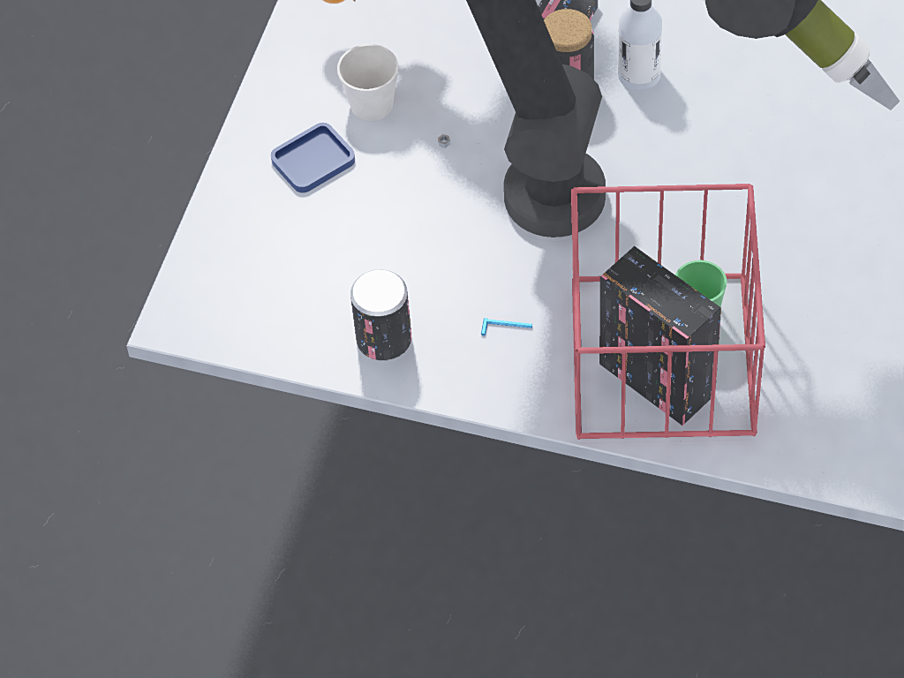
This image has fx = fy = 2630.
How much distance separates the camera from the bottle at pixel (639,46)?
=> Somewhere near 3.63 m.
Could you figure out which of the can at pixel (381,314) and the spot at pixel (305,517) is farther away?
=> The spot at pixel (305,517) is deeper.
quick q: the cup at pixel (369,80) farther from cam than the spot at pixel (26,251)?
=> nope
